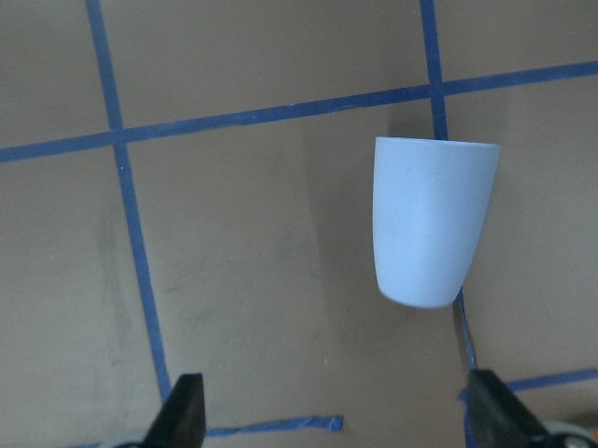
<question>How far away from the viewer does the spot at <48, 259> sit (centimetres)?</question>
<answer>33.1 centimetres.</answer>
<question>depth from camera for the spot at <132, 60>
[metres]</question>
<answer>0.312 metres.</answer>
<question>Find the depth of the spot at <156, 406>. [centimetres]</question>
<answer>34.9 centimetres.</answer>
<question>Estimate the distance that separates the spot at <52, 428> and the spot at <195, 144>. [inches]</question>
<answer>10.2 inches.</answer>
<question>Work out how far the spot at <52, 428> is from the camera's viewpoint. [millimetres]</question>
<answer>350 millimetres.</answer>
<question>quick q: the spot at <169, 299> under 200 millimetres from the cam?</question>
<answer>No.</answer>
